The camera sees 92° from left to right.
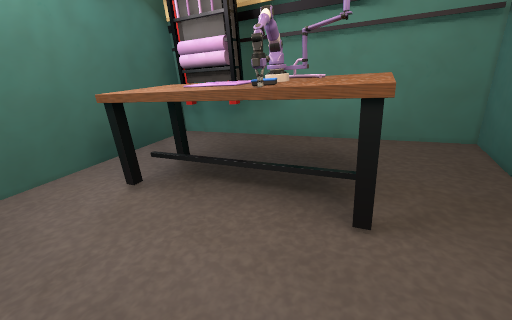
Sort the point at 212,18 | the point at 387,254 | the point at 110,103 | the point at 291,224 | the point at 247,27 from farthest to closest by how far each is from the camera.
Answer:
the point at 247,27, the point at 212,18, the point at 110,103, the point at 291,224, the point at 387,254

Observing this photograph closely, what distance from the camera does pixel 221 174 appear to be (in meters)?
2.131

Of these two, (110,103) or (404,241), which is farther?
(110,103)

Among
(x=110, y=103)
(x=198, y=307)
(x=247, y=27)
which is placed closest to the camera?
(x=198, y=307)

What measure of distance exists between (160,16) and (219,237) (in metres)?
3.126

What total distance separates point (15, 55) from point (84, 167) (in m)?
1.076

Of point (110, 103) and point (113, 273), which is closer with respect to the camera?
point (113, 273)

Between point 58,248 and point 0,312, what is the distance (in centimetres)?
38.2

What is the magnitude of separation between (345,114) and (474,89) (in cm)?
110.3

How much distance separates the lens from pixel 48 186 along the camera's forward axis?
2.175 m

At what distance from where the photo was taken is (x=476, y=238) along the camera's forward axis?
117.6 cm

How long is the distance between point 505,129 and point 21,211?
140.73 inches

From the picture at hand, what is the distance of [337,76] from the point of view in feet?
5.250

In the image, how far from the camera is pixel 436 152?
2.225 m

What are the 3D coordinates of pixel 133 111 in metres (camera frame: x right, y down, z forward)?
(-1.468, -0.581, 2.982)

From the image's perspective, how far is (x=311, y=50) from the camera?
8.795ft

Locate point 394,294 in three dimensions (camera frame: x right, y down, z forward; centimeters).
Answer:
(51.9, 50.4, 93.3)

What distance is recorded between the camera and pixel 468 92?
88.10 inches

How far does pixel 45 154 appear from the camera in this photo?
2.224m

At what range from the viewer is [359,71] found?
8.376ft

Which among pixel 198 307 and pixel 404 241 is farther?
pixel 404 241

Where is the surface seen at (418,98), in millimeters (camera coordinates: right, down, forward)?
(1577, -597, 2415)

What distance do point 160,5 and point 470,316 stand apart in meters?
3.961
